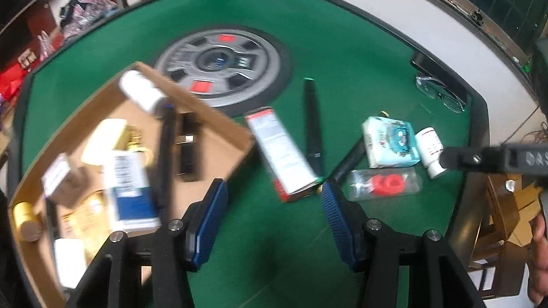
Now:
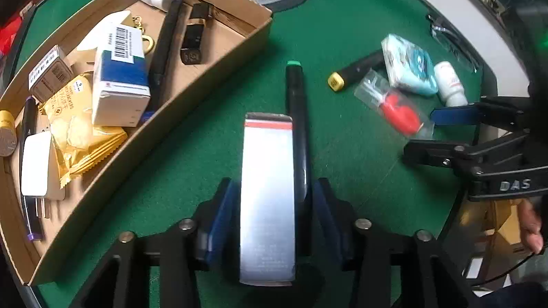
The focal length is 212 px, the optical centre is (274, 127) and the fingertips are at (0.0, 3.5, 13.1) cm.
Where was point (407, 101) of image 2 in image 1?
[390, 173]
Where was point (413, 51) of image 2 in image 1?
[394, 127]
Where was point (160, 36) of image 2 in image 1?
[156, 152]
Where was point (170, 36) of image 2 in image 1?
[165, 150]
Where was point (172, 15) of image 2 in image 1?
[163, 129]
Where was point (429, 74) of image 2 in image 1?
[410, 145]
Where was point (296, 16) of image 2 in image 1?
[280, 107]
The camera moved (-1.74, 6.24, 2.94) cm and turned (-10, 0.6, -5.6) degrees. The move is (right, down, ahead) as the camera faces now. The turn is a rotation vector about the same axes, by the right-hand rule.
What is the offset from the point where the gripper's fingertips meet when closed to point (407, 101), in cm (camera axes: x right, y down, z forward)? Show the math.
Match in image 1: (390, 173)
Lens distortion: too large to triangulate
Depth by eye ≈ 17.3 cm
Right of the camera ≈ 12.7 cm
Down from the camera ≈ -2.5 cm
Offset = (right, down, depth) − fingertips = (12.7, -2.5, 17.3) − (0.0, 3.5, 13.1) = (12.7, -6.0, 4.2) cm
Between the fingers? no
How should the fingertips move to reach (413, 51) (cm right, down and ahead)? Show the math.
Match in image 1: (394, 127)
Lens distortion: too large to triangulate
Depth by eye ≈ 18.5 cm
Right of the camera ≈ 15.2 cm
Down from the camera ≈ -8.4 cm
Offset = (right, down, depth) − fingertips = (15.2, -8.4, 18.5) − (0.0, 3.5, 13.1) = (15.2, -11.9, 5.4) cm
Between the fingers? no
